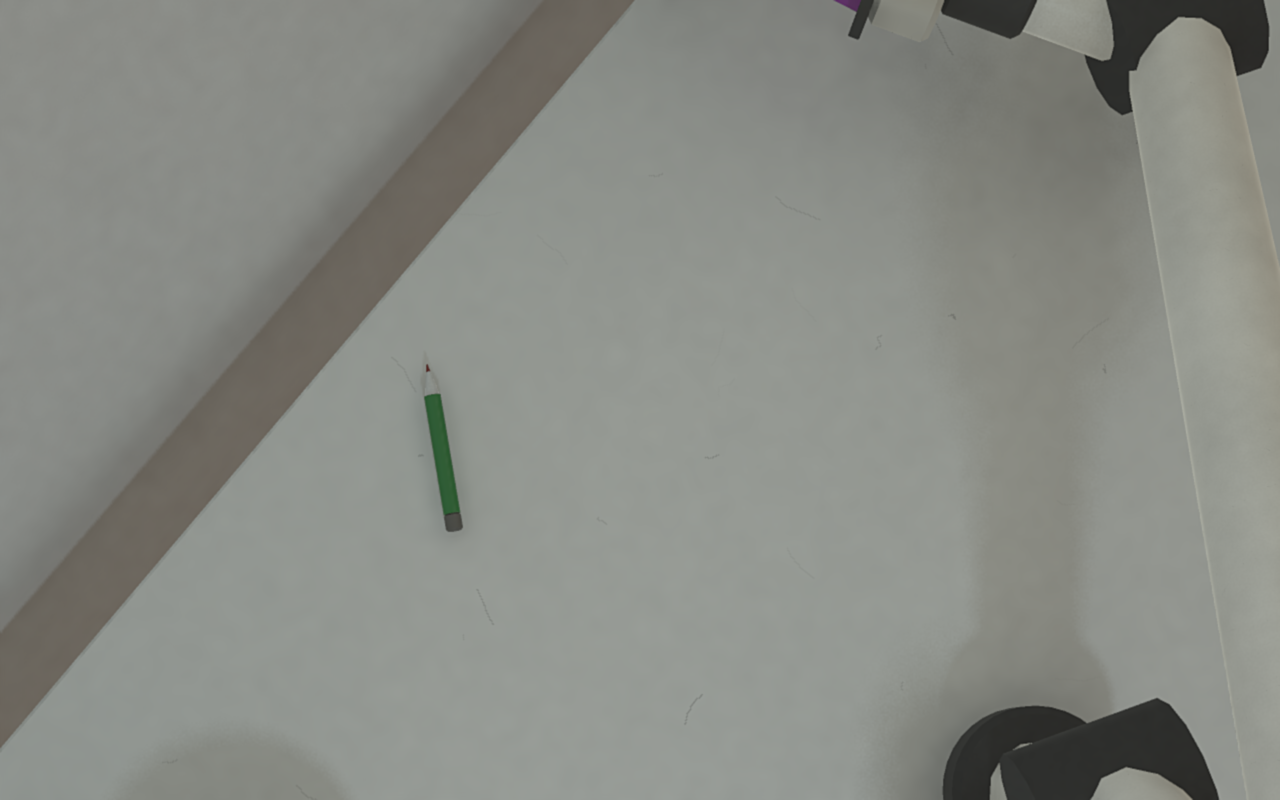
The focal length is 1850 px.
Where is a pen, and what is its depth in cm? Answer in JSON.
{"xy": [442, 455], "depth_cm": 94.6}
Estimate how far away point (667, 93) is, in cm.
99.4
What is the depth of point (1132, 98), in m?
0.89
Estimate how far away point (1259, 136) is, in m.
0.99
